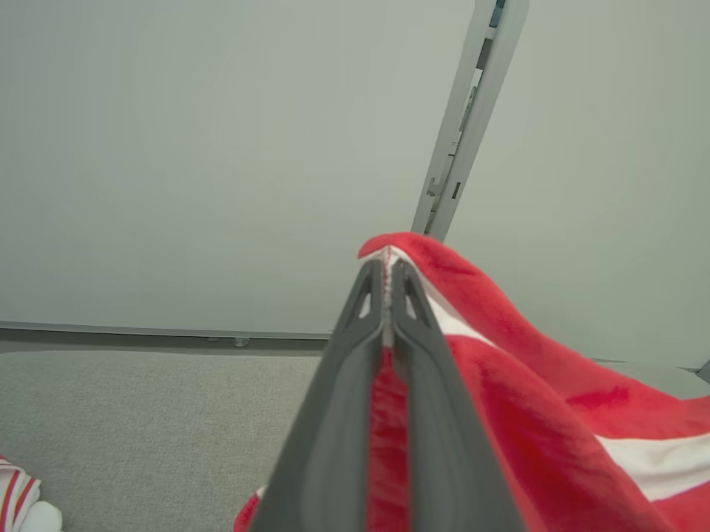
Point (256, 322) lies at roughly 83.9 cm from the camera.
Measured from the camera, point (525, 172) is 68.1 cm away.
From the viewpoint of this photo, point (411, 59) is 55.2 cm away.
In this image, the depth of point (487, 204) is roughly 71.8 cm.
